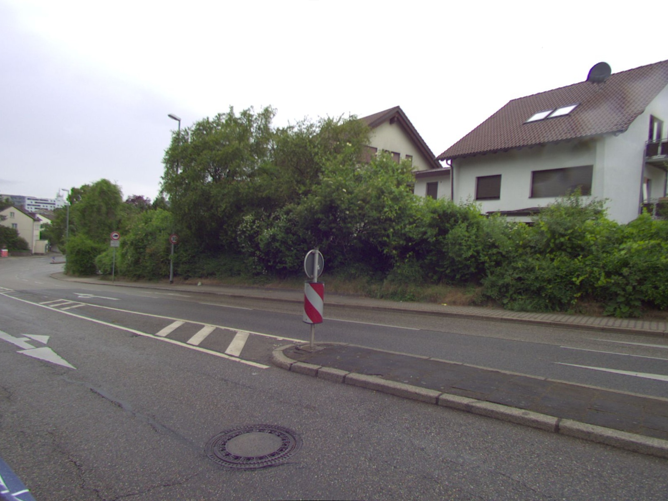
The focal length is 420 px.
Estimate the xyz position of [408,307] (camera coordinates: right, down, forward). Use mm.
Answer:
(2469, 1856, 14014)

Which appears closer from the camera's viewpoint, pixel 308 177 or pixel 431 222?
pixel 431 222

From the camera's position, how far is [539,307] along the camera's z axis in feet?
41.1

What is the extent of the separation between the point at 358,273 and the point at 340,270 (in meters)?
1.03

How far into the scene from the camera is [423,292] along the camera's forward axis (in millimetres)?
15281

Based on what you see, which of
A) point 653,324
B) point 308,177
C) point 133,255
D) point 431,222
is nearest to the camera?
point 653,324

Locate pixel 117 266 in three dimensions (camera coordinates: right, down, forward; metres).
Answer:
(-16.85, 1.22, 31.77)

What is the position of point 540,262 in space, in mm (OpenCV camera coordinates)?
(6101, 351, 12653)

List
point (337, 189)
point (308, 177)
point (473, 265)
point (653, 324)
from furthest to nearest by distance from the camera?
1. point (308, 177)
2. point (337, 189)
3. point (473, 265)
4. point (653, 324)

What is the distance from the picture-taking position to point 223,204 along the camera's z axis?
68.8 feet

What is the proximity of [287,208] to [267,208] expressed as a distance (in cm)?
465

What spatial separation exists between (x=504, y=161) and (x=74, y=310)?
21440mm

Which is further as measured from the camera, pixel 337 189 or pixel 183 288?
pixel 183 288

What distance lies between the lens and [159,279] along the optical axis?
27.2m

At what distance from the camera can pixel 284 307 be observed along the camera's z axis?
14.7m

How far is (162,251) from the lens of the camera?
26.3m

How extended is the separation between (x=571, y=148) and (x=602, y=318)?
12.0 meters

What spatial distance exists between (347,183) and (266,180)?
4.28 metres

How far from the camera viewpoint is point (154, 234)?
2982 cm

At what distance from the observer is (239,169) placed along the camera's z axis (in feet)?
69.3

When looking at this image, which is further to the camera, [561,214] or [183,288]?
[183,288]

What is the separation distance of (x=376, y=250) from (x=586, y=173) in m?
10.8

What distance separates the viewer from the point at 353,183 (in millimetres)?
18619
